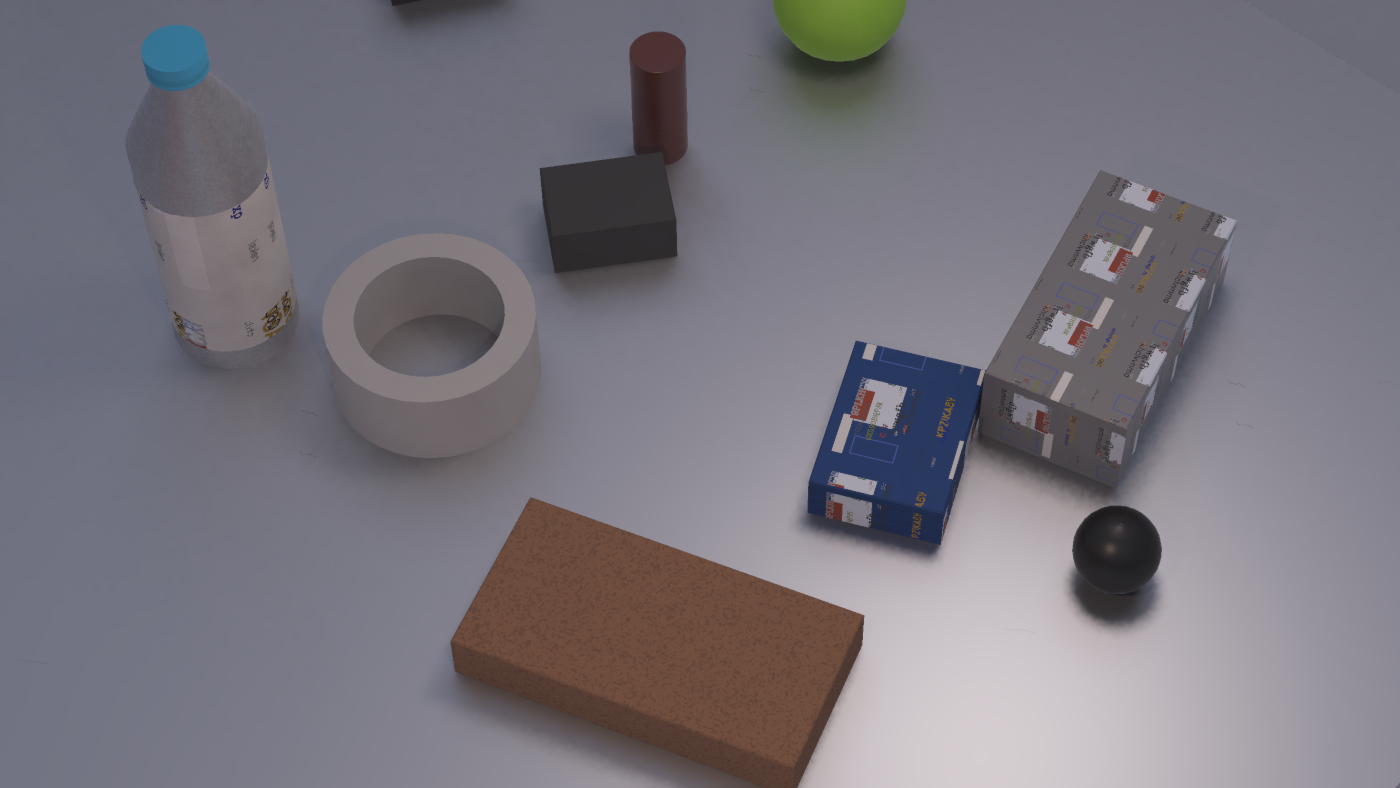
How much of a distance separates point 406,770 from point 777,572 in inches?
8.11

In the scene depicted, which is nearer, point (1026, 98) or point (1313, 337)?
point (1313, 337)

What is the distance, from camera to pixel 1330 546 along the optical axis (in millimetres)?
1398

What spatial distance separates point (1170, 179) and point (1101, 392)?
0.196 metres

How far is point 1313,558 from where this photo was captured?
54.88 inches

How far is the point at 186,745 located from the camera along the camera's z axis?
52.72 inches

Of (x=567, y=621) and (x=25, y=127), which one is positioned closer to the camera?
(x=567, y=621)

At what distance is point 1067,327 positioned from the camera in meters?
1.413

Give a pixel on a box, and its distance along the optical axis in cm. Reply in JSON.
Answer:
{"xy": [659, 645], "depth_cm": 133.5}

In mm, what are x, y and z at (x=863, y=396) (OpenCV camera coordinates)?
(82, 1, 1419)

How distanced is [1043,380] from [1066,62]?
0.874 ft

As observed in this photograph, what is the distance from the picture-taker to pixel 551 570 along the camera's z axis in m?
1.360

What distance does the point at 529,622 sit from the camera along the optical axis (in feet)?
4.406

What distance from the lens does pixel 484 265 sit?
144.6 centimetres

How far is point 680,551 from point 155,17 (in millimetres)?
487

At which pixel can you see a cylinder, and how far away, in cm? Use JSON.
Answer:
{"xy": [659, 95], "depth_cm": 150.1}

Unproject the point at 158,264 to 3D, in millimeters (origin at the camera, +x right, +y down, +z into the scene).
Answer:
(-271, -65, 1423)

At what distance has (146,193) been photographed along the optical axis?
137.0 centimetres

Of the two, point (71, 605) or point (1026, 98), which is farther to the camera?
point (1026, 98)
